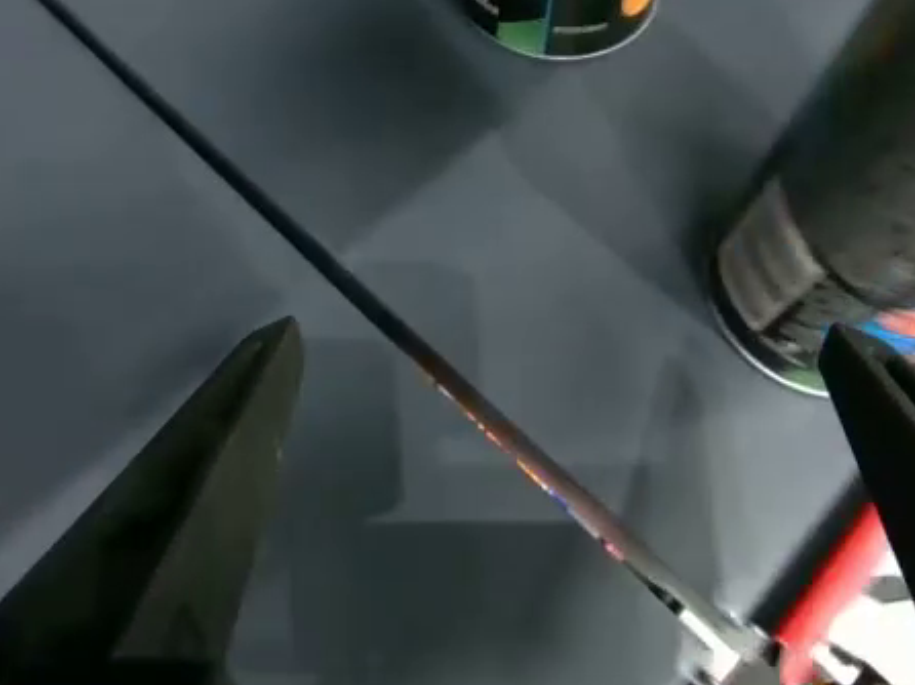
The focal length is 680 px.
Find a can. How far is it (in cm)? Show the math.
Position in the image: (550, 25)
Endpoints: (481, 27), (643, 27)
Size in the image = 643 - 481 = 162 px
Real size: about 5.1 cm
Depth = focal length * real size / size in the image = 680 * 5.1 / 162 = 21.4 cm
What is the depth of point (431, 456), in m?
0.17
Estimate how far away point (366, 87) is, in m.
0.21
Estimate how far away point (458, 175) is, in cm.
19.8
